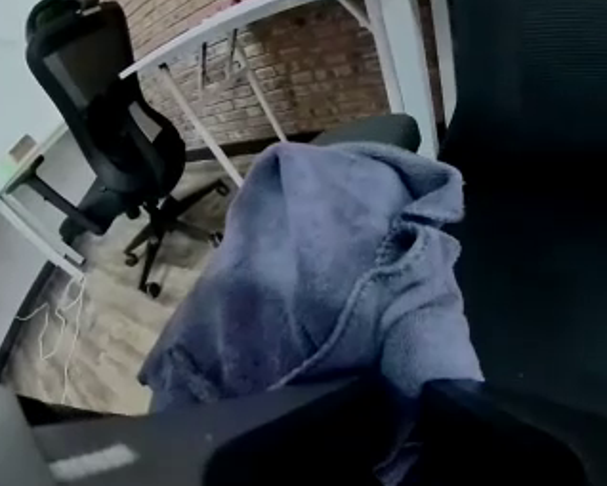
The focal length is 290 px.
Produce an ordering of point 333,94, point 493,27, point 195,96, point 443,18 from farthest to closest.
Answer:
point 195,96
point 333,94
point 443,18
point 493,27

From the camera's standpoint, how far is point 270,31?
108.0 cm

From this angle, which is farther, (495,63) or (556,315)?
(495,63)

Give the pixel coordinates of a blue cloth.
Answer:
[325,277]

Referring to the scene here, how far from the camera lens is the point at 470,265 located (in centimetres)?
25.3

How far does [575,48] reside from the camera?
15.9cm

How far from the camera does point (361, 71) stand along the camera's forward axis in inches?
41.34

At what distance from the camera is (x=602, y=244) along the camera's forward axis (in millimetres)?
187

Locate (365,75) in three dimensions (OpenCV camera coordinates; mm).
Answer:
(213, -680, 1056)

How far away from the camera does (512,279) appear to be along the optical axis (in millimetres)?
223

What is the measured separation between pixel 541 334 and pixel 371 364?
19.6cm

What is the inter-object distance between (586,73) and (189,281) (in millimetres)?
1384

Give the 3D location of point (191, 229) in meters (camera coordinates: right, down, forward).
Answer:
(-0.506, -0.058, 1.358)

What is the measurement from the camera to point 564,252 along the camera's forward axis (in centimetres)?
20.7

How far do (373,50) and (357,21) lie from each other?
0.122 meters

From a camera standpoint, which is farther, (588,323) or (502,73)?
(502,73)

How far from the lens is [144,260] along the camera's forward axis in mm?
1518
